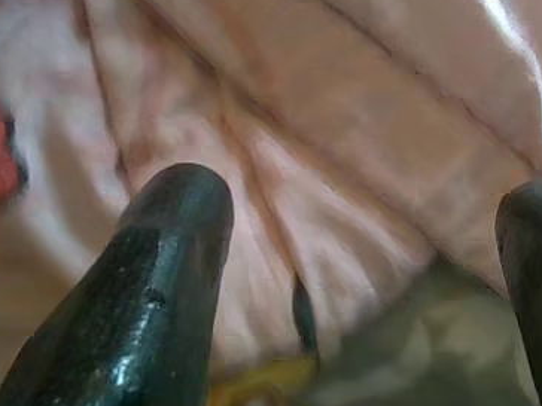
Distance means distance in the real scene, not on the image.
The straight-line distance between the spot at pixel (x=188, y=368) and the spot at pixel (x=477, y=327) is 9.1 inches.
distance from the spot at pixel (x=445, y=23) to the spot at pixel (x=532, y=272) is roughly 7.6 inches
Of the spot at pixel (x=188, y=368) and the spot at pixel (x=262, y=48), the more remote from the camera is the spot at pixel (x=262, y=48).
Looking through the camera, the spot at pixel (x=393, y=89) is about 10.3 inches away.
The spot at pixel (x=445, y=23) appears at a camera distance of 10.0 inches.
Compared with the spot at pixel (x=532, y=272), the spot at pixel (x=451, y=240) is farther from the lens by 6.8 inches.
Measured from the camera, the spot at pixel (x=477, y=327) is 10.8 inches away.
